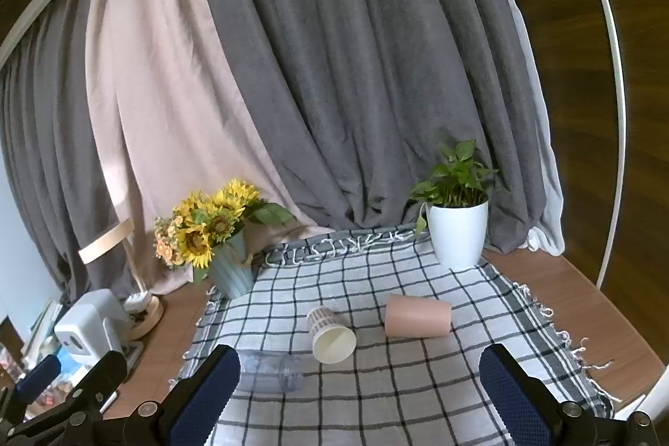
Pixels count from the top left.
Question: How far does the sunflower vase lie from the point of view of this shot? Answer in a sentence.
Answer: It's 653 millimeters away.

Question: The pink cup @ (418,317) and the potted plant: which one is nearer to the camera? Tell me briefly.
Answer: Should be the pink cup.

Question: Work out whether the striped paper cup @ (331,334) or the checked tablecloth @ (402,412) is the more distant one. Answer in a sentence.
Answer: My answer is the striped paper cup.

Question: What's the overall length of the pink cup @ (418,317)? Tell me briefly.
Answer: Looks like 109 millimeters.

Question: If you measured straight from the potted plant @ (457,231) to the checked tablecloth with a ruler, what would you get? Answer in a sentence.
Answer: It comes to 373 millimeters.

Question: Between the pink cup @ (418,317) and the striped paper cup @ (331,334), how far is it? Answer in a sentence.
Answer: My estimate is 140 millimeters.

